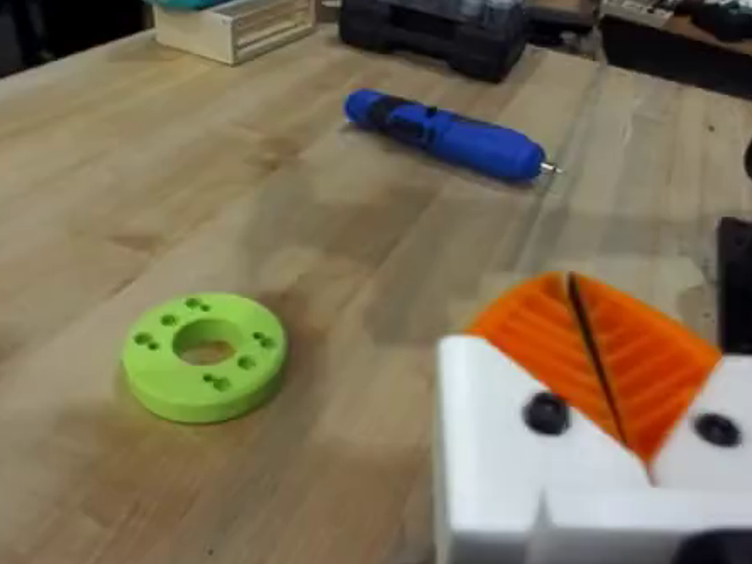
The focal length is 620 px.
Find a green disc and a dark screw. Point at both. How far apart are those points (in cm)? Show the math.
Green disc: at (200, 392), depth ~ 32.4 cm
Dark screw: at (546, 414), depth ~ 11.0 cm
Difference in the image plane ~ 14.0 cm
Depth difference = 32.4 - 11.0 = 21.4 cm
Total distance = sqrt(difference in the image plane**2 + depth difference**2) = sqrt(14.0**2 + 21.4**2) = 25.6 cm
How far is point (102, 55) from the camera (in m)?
0.702
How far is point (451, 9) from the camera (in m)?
0.776
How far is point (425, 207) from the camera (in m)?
0.536
